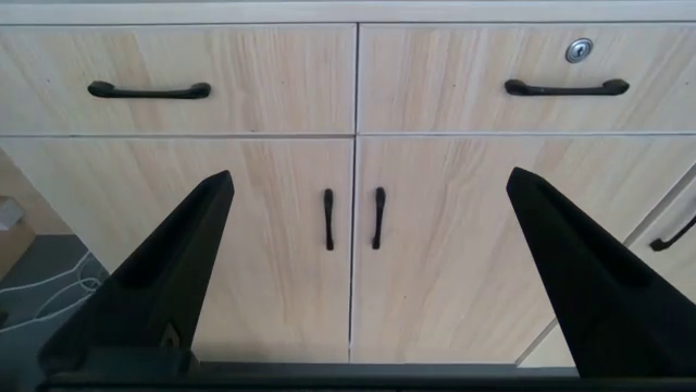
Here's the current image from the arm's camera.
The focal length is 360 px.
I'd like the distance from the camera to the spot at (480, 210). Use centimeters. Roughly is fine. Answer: approximately 53 cm
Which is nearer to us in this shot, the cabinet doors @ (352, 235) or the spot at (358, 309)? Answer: the cabinet doors @ (352, 235)
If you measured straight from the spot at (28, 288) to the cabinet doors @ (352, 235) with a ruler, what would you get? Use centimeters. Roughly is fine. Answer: approximately 123 cm
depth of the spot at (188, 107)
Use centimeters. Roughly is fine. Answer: approximately 38 cm
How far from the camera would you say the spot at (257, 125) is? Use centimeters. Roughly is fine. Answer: approximately 39 cm
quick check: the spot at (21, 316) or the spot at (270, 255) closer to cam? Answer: the spot at (270, 255)
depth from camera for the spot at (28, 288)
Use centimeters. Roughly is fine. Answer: approximately 116 cm
